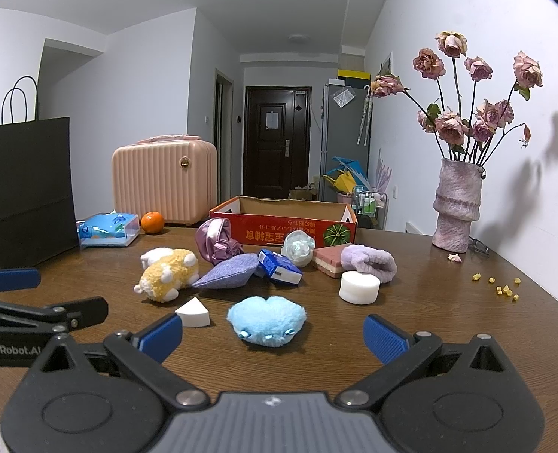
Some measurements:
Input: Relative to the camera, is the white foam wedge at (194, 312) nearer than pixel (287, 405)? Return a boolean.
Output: false
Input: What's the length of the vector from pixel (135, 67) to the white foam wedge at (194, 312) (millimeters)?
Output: 3446 millimeters
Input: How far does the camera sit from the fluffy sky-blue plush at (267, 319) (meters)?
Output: 0.290 meters
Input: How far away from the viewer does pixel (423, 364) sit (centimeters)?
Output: 6.7 centimeters
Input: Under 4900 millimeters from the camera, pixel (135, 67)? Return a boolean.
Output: true
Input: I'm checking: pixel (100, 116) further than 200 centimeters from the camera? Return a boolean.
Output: true
